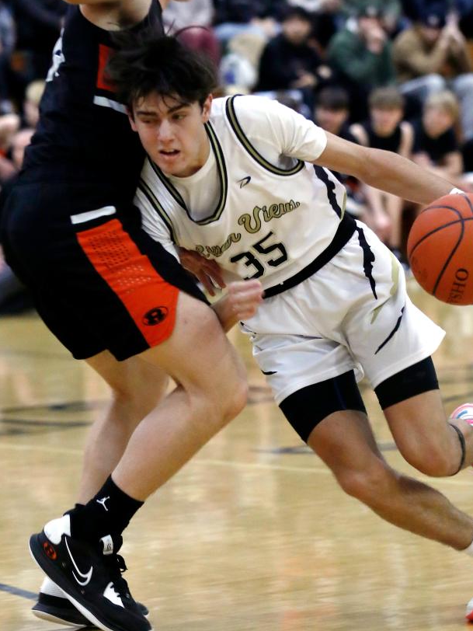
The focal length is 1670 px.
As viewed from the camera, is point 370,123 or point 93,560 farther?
point 370,123

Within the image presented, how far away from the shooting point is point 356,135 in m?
14.4

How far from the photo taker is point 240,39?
15036mm

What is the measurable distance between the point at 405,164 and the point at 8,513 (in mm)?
2116

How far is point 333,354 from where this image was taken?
450 cm

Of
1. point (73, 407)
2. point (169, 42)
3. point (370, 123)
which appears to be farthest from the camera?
point (370, 123)

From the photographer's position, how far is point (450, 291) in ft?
14.7

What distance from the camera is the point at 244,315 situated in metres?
4.15

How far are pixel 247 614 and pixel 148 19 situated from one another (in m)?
1.58

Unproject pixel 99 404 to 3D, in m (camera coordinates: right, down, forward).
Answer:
(-0.68, 0.44, 8.20)

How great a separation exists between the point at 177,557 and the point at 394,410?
1033 mm

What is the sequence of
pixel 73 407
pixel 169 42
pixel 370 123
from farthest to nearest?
pixel 370 123 → pixel 73 407 → pixel 169 42

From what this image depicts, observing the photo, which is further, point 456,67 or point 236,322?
point 456,67

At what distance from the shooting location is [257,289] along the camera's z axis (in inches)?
161

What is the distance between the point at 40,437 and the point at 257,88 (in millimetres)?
8151

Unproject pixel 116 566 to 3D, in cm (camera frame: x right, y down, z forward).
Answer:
(-31, 65, 435)

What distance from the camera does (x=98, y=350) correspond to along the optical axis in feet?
14.5

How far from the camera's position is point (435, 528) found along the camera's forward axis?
442 cm

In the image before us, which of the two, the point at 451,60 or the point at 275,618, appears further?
the point at 451,60

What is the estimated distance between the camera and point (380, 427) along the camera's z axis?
7409mm

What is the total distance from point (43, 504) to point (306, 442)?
1.67 meters

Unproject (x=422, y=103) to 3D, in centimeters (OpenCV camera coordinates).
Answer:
(180, -205, 1615)

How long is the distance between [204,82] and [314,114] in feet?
35.2
